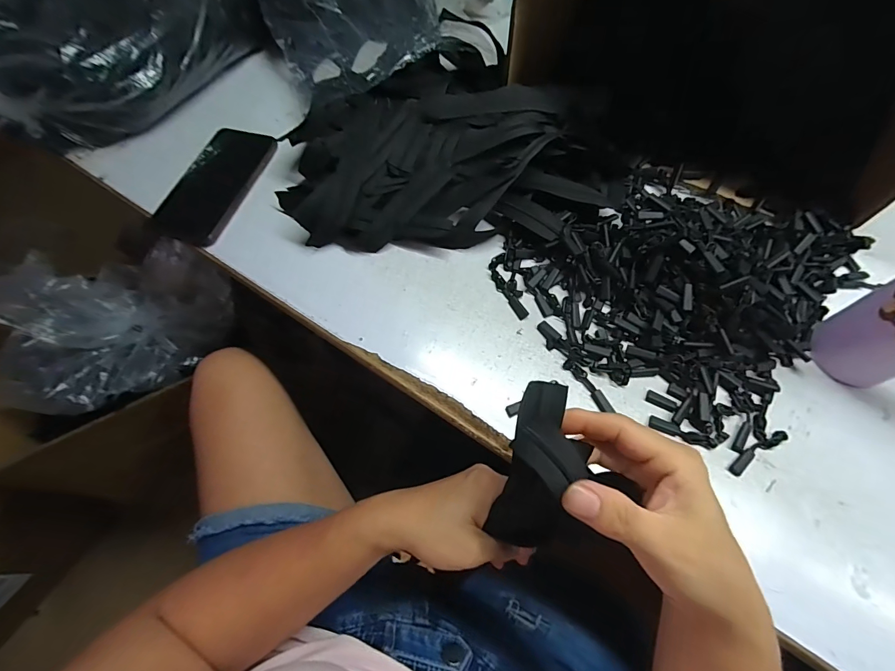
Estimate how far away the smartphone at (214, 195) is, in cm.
44.6
